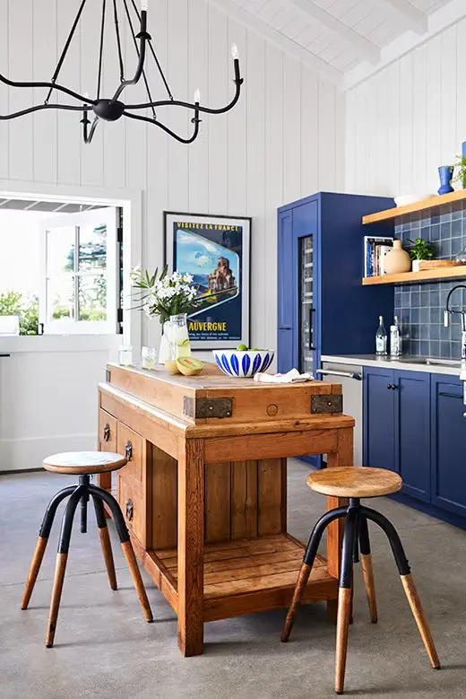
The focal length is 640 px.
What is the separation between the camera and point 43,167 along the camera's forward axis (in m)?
4.89

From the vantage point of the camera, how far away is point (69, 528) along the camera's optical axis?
7.52 ft

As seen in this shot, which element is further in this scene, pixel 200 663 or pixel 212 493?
pixel 212 493

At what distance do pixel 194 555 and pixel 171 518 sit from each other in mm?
710

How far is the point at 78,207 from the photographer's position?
659 cm

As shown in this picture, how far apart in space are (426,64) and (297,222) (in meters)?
1.51

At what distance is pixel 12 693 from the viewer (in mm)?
1948

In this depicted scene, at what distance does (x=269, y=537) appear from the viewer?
2.92m

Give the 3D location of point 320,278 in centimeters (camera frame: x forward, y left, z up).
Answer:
(494, -68, 55)

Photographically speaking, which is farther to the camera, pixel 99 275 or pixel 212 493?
pixel 99 275

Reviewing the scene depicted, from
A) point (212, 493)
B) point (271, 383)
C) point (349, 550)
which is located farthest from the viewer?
point (212, 493)

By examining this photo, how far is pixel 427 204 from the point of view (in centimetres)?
432

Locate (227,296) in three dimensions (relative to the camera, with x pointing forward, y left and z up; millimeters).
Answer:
(5477, 50, 453)

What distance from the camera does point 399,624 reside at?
7.95ft

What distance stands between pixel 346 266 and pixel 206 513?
2.73 metres

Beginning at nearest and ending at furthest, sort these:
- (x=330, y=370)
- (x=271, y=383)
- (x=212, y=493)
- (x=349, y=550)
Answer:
(x=349, y=550), (x=271, y=383), (x=212, y=493), (x=330, y=370)

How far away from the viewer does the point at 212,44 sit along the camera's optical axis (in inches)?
214

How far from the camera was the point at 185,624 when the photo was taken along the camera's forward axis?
2.16m

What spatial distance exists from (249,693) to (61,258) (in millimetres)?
4351

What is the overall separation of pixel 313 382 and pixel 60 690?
1.32m

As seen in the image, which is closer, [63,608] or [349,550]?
[349,550]

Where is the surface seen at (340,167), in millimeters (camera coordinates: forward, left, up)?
(5883, -994, 1675)

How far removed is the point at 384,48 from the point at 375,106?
45cm
